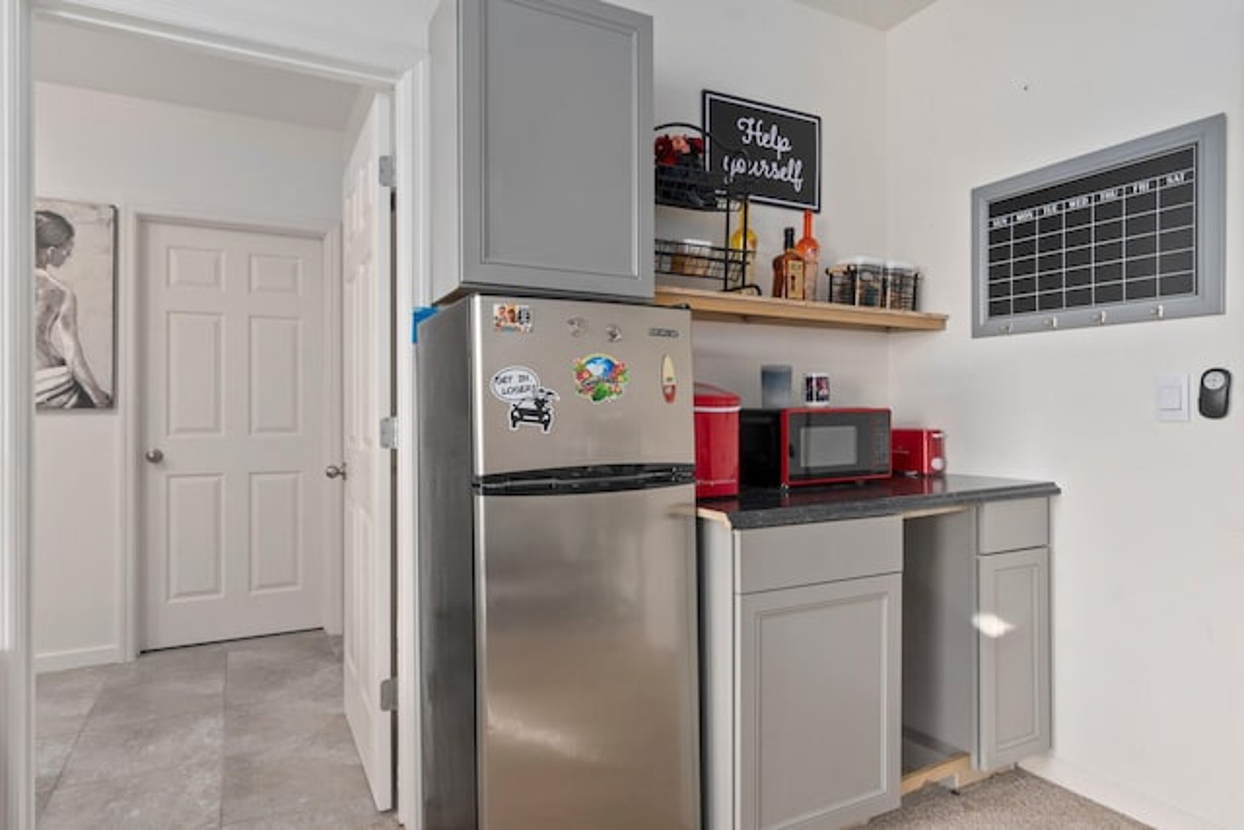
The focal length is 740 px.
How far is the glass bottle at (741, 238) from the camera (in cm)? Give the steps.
Opposite edges: (749, 202), (737, 285)
Actual size: about 27.3 cm
Apparent size = sqrt((749 - 737)^2 + (285 - 202)^2) = 84 px
Depth = focal length * actual size / apparent size = 740 * 27.3 / 84 = 240.5 cm
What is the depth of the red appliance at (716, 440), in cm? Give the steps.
Opposite edges: (716, 387), (716, 498)
Actual size: about 30.0 cm
Apparent size = 498 - 387 = 111 px
Depth = focal length * actual size / apparent size = 740 * 30.0 / 111 = 200.0 cm
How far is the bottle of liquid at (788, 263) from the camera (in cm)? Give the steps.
Opposite edges: (788, 226), (788, 299)
Actual size: about 24.1 cm
Apparent size = 299 - 226 = 73 px
Depth = focal length * actual size / apparent size = 740 * 24.1 / 73 = 244.3 cm
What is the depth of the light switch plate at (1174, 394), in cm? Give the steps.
Opposite edges: (1172, 375), (1172, 421)
Actual size: about 12.5 cm
Apparent size = 421 - 375 = 46 px
Depth = focal length * actual size / apparent size = 740 * 12.5 / 46 = 201.1 cm
